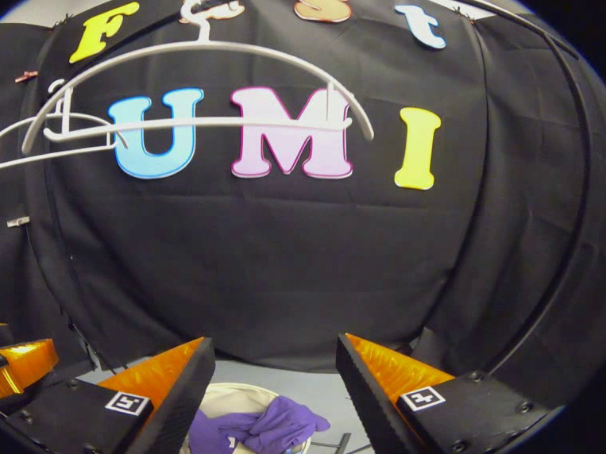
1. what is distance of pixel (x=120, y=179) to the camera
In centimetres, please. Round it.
63
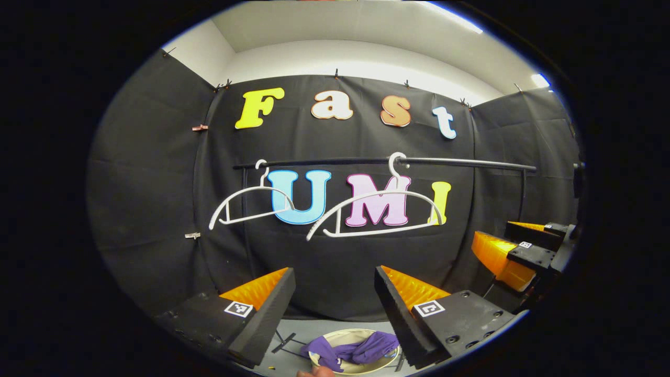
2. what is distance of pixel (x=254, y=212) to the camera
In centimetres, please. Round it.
79
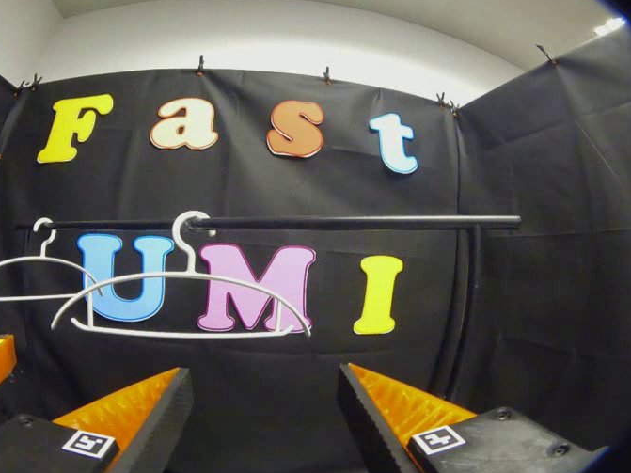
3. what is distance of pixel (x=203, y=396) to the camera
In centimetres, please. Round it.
79
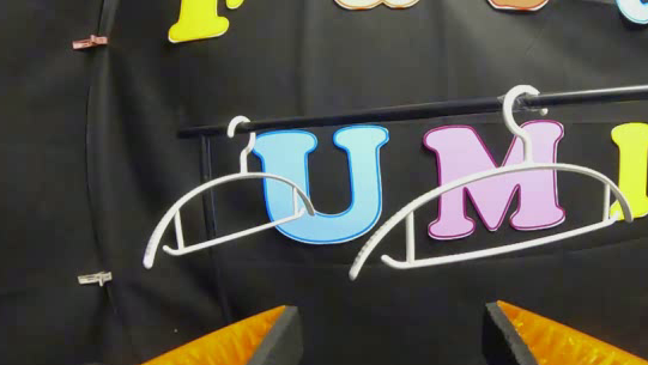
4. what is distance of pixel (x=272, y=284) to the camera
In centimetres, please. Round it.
89
